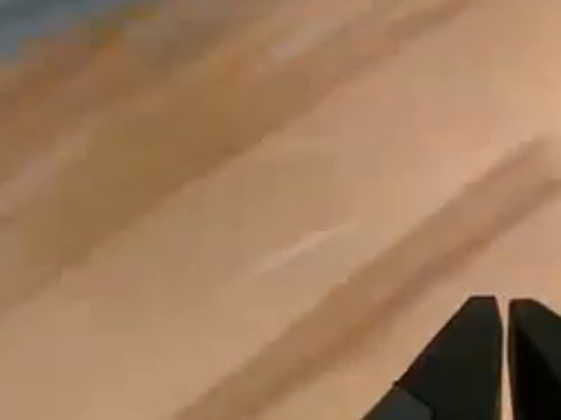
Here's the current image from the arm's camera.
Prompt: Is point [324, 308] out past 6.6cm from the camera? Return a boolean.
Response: True

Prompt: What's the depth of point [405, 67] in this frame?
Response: Its depth is about 13.5cm.

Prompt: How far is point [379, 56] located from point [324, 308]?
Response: roughly 5.1cm

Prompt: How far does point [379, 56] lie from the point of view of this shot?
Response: Estimated at 13.3cm.

